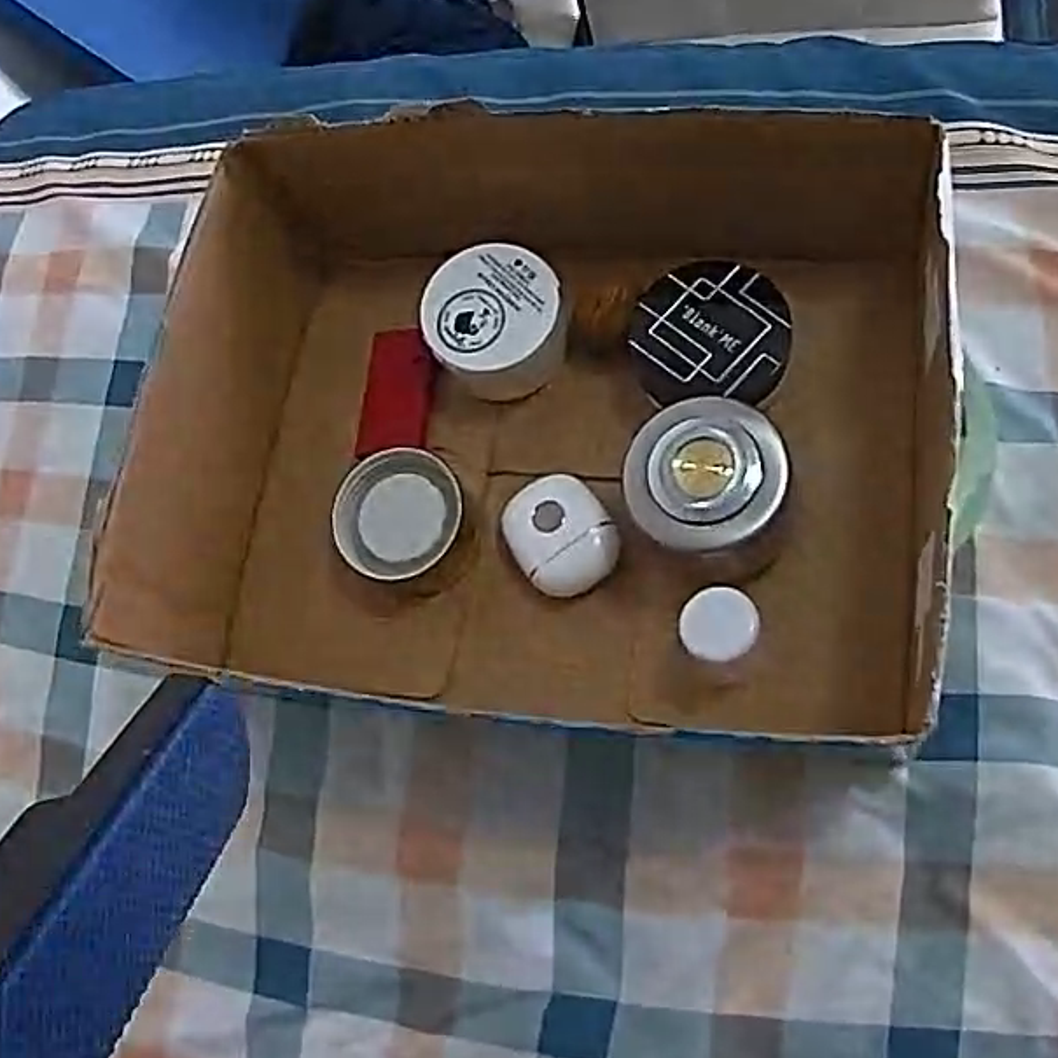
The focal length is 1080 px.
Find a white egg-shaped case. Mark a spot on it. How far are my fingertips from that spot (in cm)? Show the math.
Where the fingertips would meet: pixel (687, 671), depth ≈ 12.9 cm
White egg-shaped case: pixel (560, 532), depth ≈ 46.1 cm
Forward = object depth − fingertip depth = 46.1 − 12.9 = 33.2 cm
Right of the fingertips ≈ -5.2 cm
Down from the fingertips ≈ 3.2 cm
Distance = √(forward² + right² + down²) = √(33.2² + (-5.2)² + 3.2²) = 33.8 cm
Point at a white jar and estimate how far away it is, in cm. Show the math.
Location: (494, 319)
Opposite edges: (444, 264), (552, 373)
Size in the image = √((552 − 444)² + (373 − 264)²) = 153 px
Physical size ≈ 7.3 cm
Distance = focal length × physical size / size in the image = 1080 × 7.3 / 153 = 51.5 cm
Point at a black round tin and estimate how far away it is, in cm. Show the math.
Location: (712, 331)
Opposite edges: (621, 331), (792, 334)
Size in the image = √((792 − 621)² + (334 − 331)²) = 171 px
Physical size ≈ 7.7 cm
Distance = focal length × physical size / size in the image = 1080 × 7.7 / 171 = 48.6 cm
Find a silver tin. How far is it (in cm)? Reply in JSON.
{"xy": [709, 480], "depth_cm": 42.4}
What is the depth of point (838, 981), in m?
0.382
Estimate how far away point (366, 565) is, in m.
0.454
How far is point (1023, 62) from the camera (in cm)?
55.3
